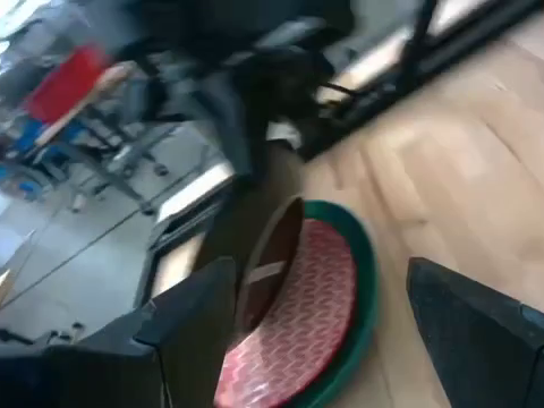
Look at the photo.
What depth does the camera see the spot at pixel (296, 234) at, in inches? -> It's roughly 13.4 in from the lens.
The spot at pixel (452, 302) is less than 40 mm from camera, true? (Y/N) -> N
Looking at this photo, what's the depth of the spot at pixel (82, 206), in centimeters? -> Roughly 464.5 cm.
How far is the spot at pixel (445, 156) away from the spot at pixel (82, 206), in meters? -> Straight line: 4.961 m.
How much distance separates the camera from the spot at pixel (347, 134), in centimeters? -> 51.8 cm from the camera.
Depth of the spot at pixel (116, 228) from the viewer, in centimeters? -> It's about 352.8 cm away.
